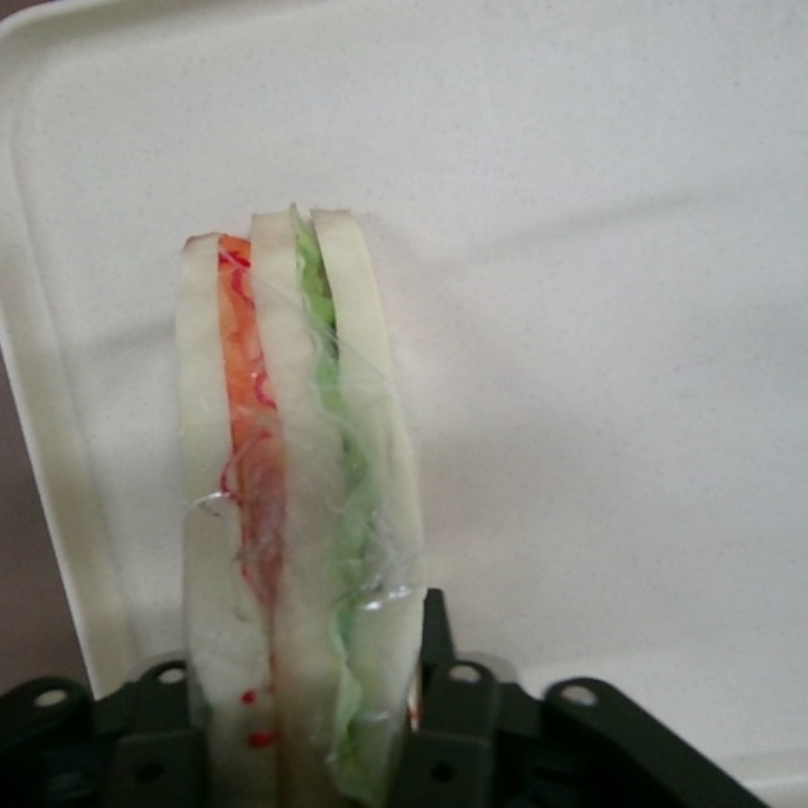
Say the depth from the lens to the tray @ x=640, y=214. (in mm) The tray @ x=640, y=214 sits about 179 mm away.
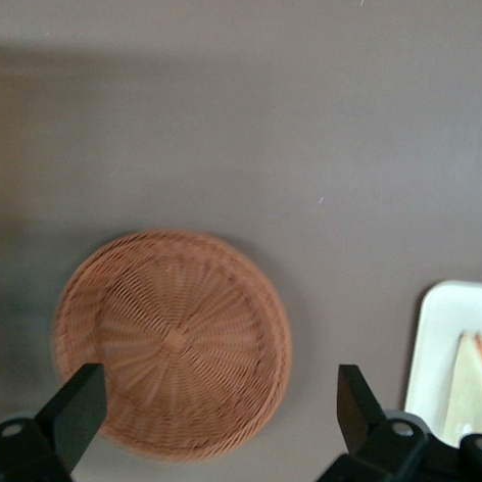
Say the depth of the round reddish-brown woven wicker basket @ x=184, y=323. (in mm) The round reddish-brown woven wicker basket @ x=184, y=323 sits about 512 mm away.
